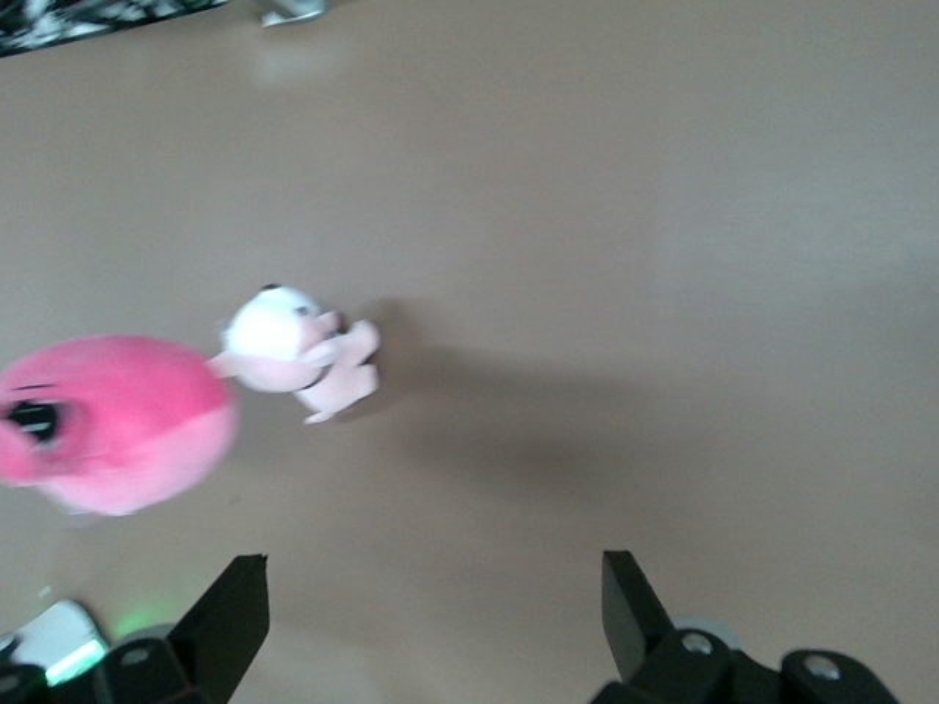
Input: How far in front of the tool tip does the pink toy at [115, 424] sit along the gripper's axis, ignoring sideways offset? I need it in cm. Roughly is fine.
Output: 18 cm
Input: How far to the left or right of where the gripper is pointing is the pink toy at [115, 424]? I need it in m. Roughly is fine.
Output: 0.21 m to the left
